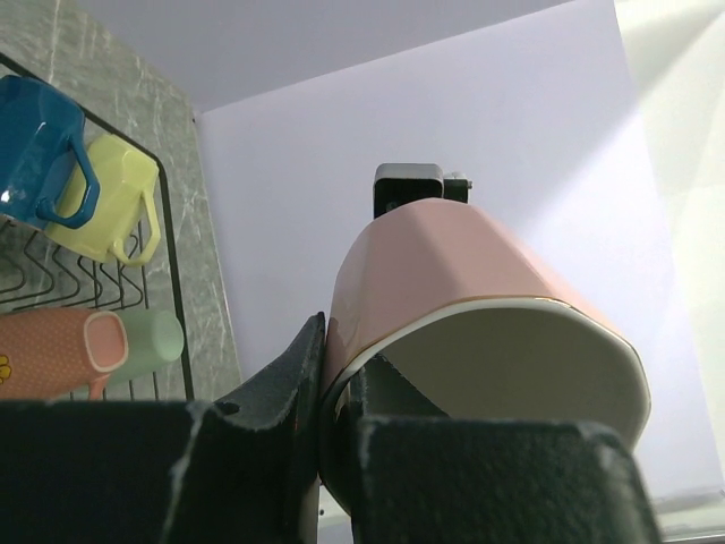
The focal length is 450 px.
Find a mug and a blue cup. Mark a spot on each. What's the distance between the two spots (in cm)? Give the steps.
Mug: at (57, 350), depth ≈ 33.7 cm
Blue cup: at (41, 121), depth ≈ 34.3 cm
Difference across the image ≈ 17.9 cm
Depth difference = 34.3 - 33.7 = 0.6 cm
Straight-line distance = √(difference across the image² + depth difference²) = √(17.9² + 0.6²) = 17.9 cm
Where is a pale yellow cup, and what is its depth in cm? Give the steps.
Location: (127, 172)
Edge pixels: (90, 258), (144, 154)
Apparent size = √((144 - 90)² + (258 - 154)²) = 117 px
Actual size ≈ 11.2 cm
Depth = focal length × actual size / apparent size = 450 × 11.2 / 117 = 43.1 cm
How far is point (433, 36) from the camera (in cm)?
87.9
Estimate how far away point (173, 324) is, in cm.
45.6
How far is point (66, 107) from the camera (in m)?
0.362
